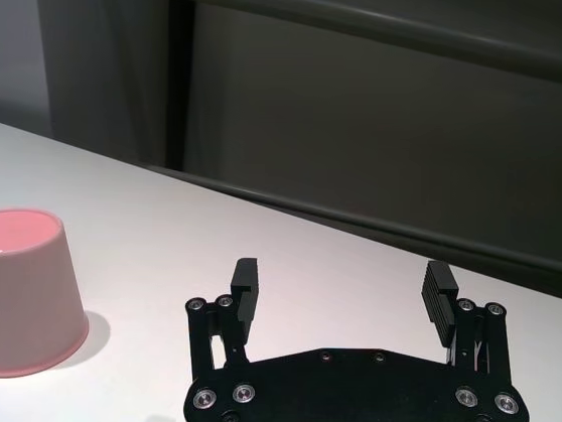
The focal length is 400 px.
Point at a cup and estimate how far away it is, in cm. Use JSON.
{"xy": [31, 289], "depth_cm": 21.8}
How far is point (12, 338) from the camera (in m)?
0.22
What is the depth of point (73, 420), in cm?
21.8
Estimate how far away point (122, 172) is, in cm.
49.6
